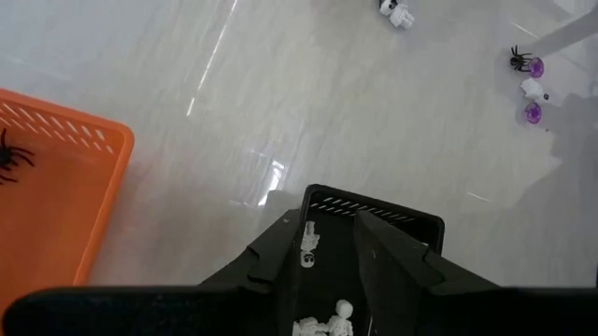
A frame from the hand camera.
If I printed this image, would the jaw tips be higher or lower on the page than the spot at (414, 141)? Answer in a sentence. In the image, the jaw tips appear lower than the spot at (414, 141).
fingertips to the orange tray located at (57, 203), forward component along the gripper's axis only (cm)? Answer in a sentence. For the fingertips to be even with the orange tray located at (57, 203), the arm must advance 7 cm.
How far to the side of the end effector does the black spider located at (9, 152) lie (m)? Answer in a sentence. Relative to the jaws, the side-to-side position of the black spider located at (9, 152) is 0.19 m left.
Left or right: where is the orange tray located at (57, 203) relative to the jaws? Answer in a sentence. To bring the tool in line with the orange tray located at (57, 203), nudge it left.
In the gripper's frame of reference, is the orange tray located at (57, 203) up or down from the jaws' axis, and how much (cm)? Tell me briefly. You'd move 3 cm down.
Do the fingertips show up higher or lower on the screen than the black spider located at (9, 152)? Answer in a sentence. The fingertips are lower in the picture.
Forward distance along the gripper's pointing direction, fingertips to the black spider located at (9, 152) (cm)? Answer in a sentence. Moving straight along its axis, the tool tip reaches the level of the black spider located at (9, 152) after 8 cm.
